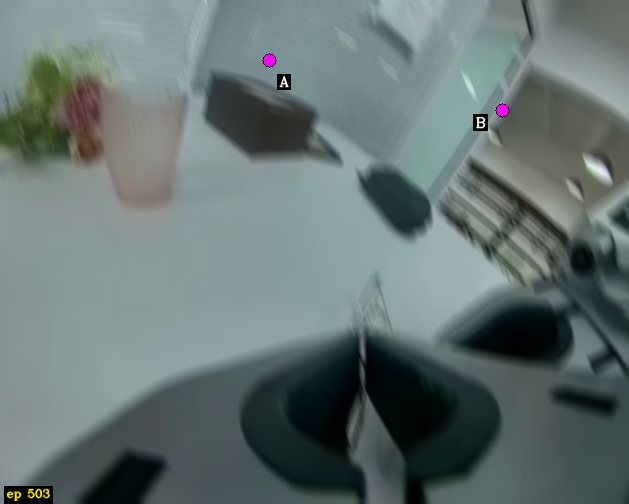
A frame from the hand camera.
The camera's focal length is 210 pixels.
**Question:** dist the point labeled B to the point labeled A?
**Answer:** approx. 207.3 centimetres

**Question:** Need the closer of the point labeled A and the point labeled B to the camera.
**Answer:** the point labeled A

